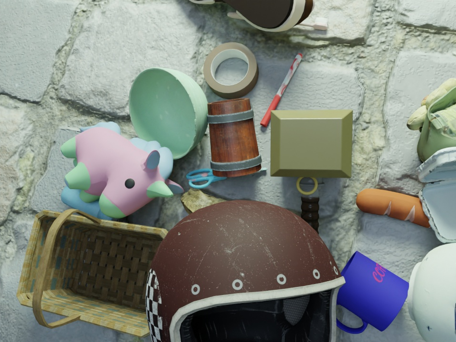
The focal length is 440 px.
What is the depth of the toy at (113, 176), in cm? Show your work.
Endpoints: (62, 191), (182, 191)
Actual size ≈ 19.8 cm
Apparent size = 182 - 62 = 120 px
Depth = focal length × actual size / apparent size = 440 × 19.8 / 120 = 72.6 cm
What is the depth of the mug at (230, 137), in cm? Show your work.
Endpoints: (229, 99), (237, 176)
Actual size ≈ 12.4 cm
Apparent size = √((237 - 229)² + (176 - 99)²) = 77 px
Depth = focal length × actual size / apparent size = 440 × 12.4 / 77 = 70.9 cm
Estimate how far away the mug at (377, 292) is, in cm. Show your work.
Endpoints: (384, 267), (345, 332)
Actual size ≈ 10.8 cm
Apparent size = √((384 - 345)² + (332 - 267)²) = 76 px
Depth = focal length × actual size / apparent size = 440 × 10.8 / 76 = 62.5 cm
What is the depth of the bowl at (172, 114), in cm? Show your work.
Endpoints: (174, 69), (174, 159)
Actual size ≈ 14.9 cm
Apparent size = 159 - 69 = 90 px
Depth = focal length × actual size / apparent size = 440 × 14.9 / 90 = 72.8 cm
